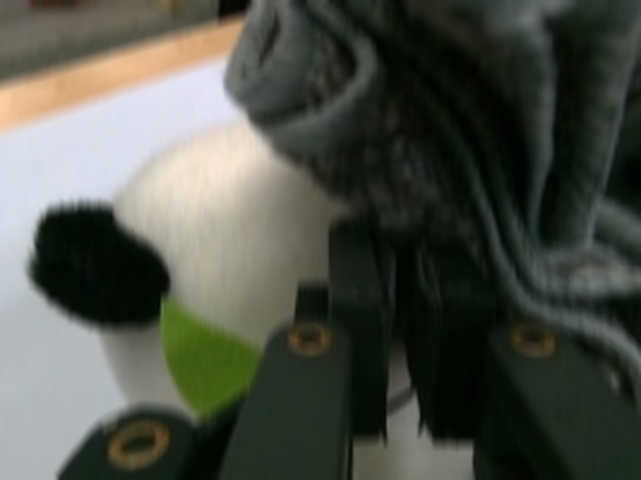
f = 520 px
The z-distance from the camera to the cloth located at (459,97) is 9 centimeters.
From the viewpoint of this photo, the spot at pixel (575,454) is 5 centimeters away.
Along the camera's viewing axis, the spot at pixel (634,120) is 9 centimeters out.
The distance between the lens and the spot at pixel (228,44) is 47 centimeters.
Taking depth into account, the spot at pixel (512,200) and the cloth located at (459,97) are 2 centimeters apart.
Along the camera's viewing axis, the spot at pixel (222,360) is 12 centimeters out.
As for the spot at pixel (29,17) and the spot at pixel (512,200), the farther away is the spot at pixel (29,17).
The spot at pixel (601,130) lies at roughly 9 centimeters from the camera.
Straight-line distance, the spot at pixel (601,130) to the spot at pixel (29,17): 184 centimeters.
